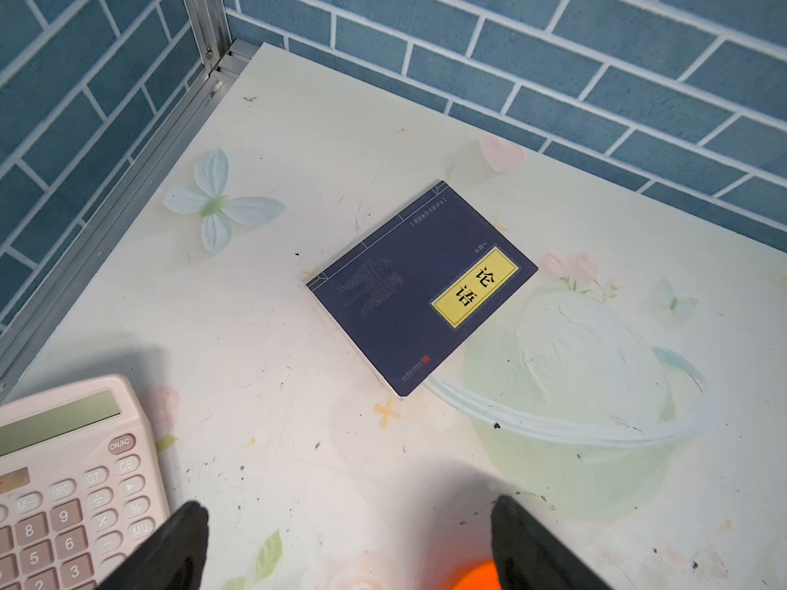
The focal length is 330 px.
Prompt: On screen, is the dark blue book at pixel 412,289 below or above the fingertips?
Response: In the frame, the dark blue book at pixel 412,289 is above the fingertips.

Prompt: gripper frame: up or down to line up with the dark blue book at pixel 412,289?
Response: Go down.

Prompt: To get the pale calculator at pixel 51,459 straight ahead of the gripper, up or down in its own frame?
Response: Go down.

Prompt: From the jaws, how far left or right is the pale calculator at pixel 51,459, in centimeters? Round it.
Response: That's 20 cm to the left.

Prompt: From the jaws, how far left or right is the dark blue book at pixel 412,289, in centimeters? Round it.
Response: That's 6 cm to the right.

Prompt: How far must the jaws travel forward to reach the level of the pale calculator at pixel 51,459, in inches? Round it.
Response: I'd say 4 in.

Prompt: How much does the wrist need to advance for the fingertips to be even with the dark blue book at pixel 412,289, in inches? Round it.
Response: The dark blue book at pixel 412,289: 9 in.

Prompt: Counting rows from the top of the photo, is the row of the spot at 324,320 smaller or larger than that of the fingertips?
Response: The row number is smaller for the spot at 324,320.

